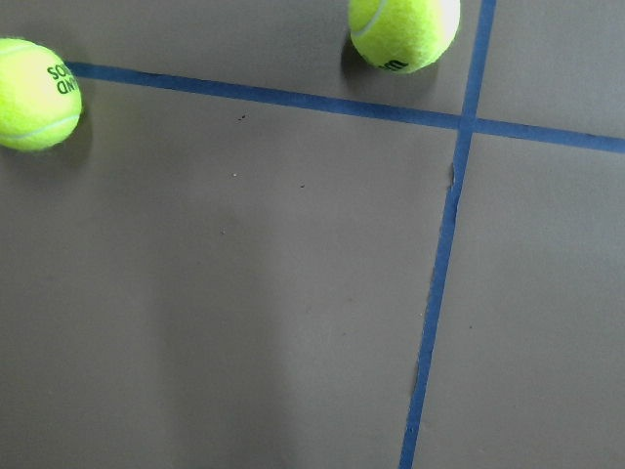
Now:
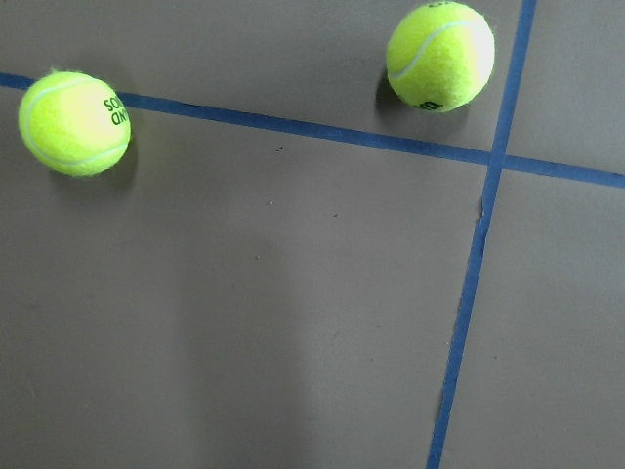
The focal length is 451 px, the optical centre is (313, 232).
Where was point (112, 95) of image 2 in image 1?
[58, 62]
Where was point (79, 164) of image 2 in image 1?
[25, 137]
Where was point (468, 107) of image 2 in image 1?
[436, 69]
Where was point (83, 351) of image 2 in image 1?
[45, 336]
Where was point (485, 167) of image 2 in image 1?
[455, 131]
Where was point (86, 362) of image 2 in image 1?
[48, 347]
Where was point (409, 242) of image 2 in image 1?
[380, 212]
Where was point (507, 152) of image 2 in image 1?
[477, 115]
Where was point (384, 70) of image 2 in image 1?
[347, 31]
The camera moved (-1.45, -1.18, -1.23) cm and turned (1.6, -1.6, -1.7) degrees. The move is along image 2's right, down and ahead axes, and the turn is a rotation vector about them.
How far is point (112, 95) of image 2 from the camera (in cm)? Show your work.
Same point in image 1: (58, 62)
Lens distortion: small
With the camera's turn undone = (58, 62) rotated by (-1.6, 1.6, 1.7) degrees = (82, 72)
Disparity in x = 82 - 112 = -30 px
Pixels from centre = 82 - 313 = -231 px
Depth = (focal length * move right - pixels from centre * move ahead) / disparity = (451 * (-1.45) - (-231) * (-1.23)) / (-30) = (-653.95 - 284.13) / (-30) = -938.08 / (-30) = 31.3 cm
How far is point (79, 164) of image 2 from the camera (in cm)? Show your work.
Same point in image 1: (25, 137)
Lens distortion: small
With the camera's turn undone = (25, 137) rotated by (-1.6, 1.6, 1.7) degrees = (47, 143)
Disparity in x = 47 - 79 = -32 px
Pixels from centre = 47 - 313 = -266 px
Depth = (focal length * move right - pixels from centre * move ahead) / disparity = (451 * (-1.45) - (-266) * (-1.23)) / (-32) = (-653.95 - 327.18) / (-32) = -981.13 / (-32) = 30.7 cm
